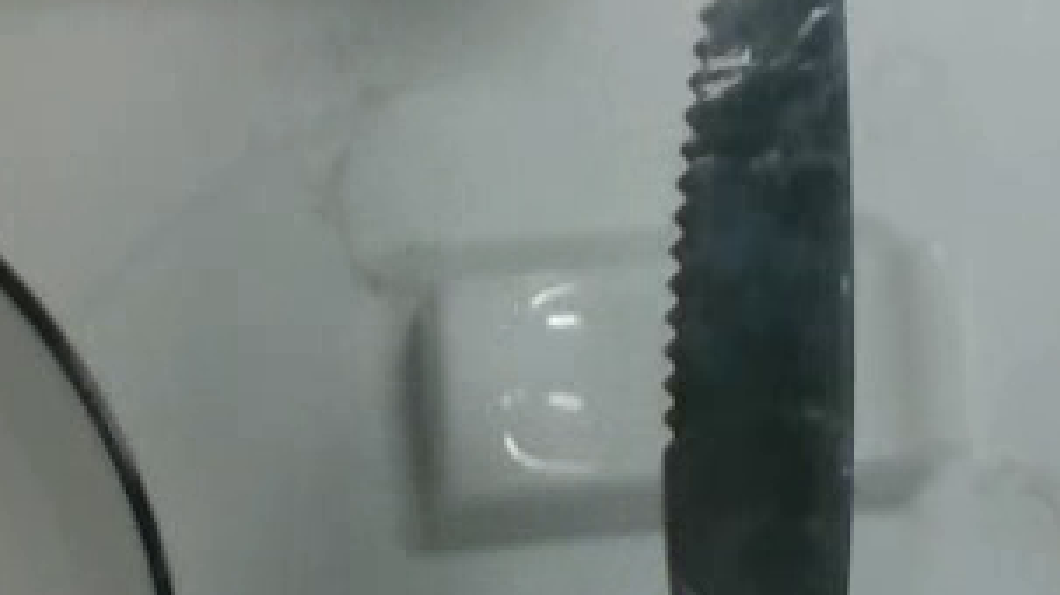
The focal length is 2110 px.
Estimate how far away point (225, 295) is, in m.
0.30
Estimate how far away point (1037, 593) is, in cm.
30.2
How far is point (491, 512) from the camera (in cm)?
29.8
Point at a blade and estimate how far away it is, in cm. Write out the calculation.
Position in the image: (760, 323)
Edges: (674, 351), (849, 353)
Apparent size = sqrt((849 - 674)^2 + (353 - 351)^2) = 175 px
Actual size: about 1.4 cm
Depth = focal length * actual size / apparent size = 2110 * 1.4 / 175 = 16.9 cm
